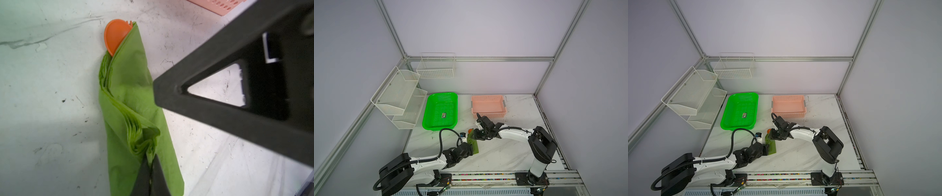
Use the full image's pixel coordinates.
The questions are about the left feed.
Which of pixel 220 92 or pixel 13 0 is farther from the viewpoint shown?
pixel 220 92

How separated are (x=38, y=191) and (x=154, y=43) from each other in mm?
191

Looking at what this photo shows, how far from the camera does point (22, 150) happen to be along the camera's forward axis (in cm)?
8.7

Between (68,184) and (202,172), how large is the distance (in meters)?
0.158

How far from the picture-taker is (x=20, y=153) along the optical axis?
0.086m

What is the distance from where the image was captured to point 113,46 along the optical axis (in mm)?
136

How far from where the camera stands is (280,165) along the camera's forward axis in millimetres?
279

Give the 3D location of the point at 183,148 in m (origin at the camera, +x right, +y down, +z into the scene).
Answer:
(0.035, 0.063, 0.161)

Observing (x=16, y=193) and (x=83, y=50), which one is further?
(x=83, y=50)

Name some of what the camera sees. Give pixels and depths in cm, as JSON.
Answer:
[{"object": "orange spoon bowl", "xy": [115, 35], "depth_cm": 13.8}, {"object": "pink basket", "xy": [216, 1], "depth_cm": 26.5}]

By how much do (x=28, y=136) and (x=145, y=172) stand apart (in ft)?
0.328

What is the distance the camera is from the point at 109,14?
15.1cm

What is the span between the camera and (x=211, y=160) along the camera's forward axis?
0.592ft

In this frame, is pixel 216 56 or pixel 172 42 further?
pixel 172 42

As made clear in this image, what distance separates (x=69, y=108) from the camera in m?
0.108

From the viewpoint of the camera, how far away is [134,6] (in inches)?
6.90

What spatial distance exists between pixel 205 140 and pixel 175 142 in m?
0.056

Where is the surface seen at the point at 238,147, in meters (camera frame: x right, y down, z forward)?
(0.146, 0.083, 0.221)
